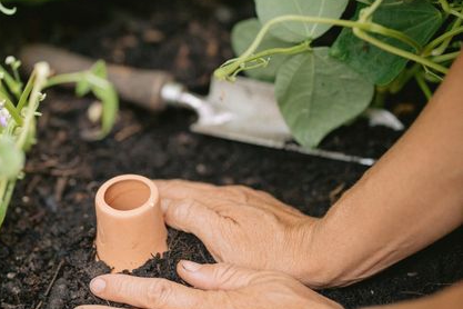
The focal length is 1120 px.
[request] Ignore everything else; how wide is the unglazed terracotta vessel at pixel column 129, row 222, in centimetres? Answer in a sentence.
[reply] For the unglazed terracotta vessel at pixel column 129, row 222, the width is 5.9 cm.
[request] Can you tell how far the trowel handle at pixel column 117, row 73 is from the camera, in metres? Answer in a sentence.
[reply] Looking through the camera, the trowel handle at pixel column 117, row 73 is about 0.935 m away.
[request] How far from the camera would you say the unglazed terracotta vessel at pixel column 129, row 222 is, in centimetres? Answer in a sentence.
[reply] The unglazed terracotta vessel at pixel column 129, row 222 lies at roughly 69.0 cm from the camera.
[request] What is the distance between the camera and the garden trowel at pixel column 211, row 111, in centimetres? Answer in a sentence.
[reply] The depth of the garden trowel at pixel column 211, row 111 is 90.0 cm.
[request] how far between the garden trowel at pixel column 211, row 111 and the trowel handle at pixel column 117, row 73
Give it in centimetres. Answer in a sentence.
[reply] A straight line from the garden trowel at pixel column 211, row 111 to the trowel handle at pixel column 117, row 73 would be 9.1 cm long.
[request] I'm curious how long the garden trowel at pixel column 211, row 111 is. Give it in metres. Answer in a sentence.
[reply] In the real world, the longest dimension of the garden trowel at pixel column 211, row 111 is about 0.309 m.
